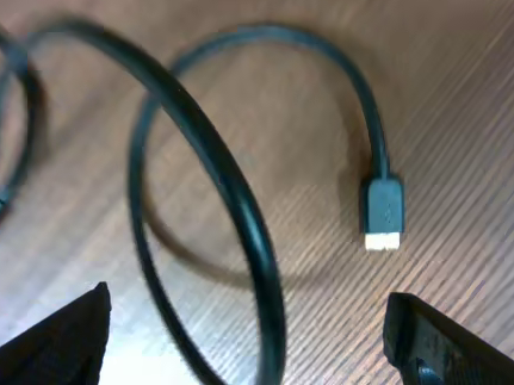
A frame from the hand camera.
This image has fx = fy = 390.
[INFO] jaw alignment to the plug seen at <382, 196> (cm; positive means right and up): 4.7, 0.4
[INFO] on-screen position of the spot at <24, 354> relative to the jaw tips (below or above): below
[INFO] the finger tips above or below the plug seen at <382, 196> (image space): below
